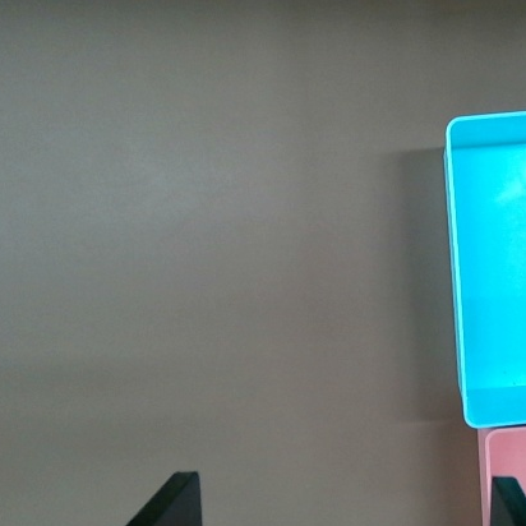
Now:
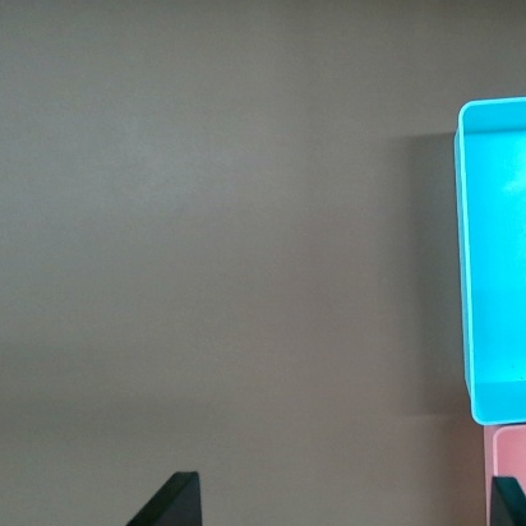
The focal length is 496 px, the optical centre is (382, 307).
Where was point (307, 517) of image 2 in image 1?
[305, 524]
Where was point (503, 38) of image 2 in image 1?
[489, 58]
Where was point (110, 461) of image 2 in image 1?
[112, 470]
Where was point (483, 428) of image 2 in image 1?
[476, 431]
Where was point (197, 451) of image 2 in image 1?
[197, 459]
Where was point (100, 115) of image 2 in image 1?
[105, 135]
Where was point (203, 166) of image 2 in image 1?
[203, 182]
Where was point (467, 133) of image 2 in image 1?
[455, 147]
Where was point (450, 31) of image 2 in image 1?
[438, 51]
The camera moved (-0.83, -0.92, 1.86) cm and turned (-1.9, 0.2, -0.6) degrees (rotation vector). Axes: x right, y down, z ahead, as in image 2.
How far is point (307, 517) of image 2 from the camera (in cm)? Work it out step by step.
Match in image 1: (305, 524)
Lens distortion: small
With the camera's turn undone = (305, 524) rotated by (1.9, -0.2, 0.6) degrees = (302, 504)
Shift in y = 504 − 517 = -13 px
Pixels from centre = 504 − 307 = 197 px
Depth = (focal length × move down − pixels from centre × move ahead) / shift = (496 × (-0.92) − 197 × 1.86) / (-13) = (-456.32 − 366.42) / (-13) = -822.74 / (-13) = 63.3 cm
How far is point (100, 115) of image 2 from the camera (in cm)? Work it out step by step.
Match in image 1: (105, 135)
Lens distortion: small
With the camera's turn undone = (105, 135) rotated by (1.9, -0.2, 0.6) degrees = (101, 113)
Shift in y = 113 − 115 = -2 px, too small to triangulate
Estimated depth ≈ 56.0 cm
